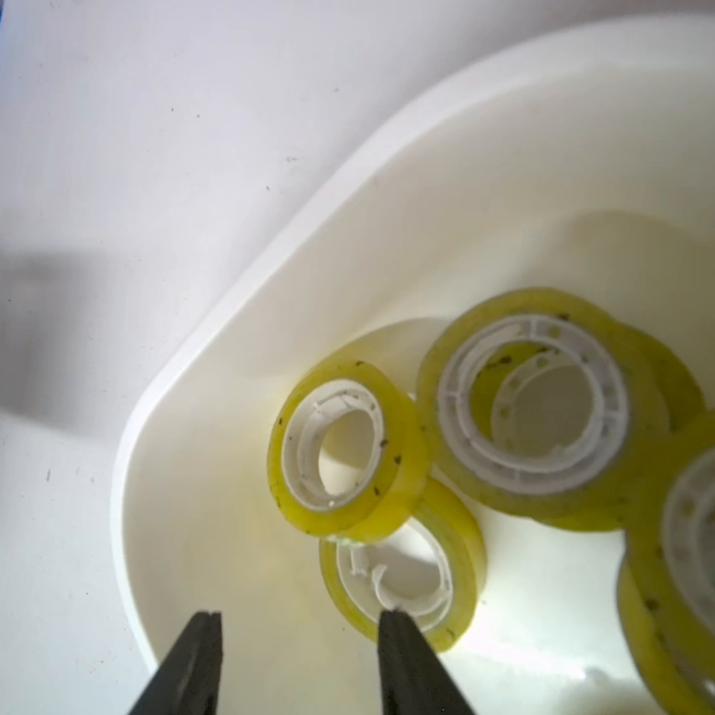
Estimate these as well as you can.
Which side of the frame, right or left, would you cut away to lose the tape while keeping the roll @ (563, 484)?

left

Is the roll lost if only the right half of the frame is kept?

no

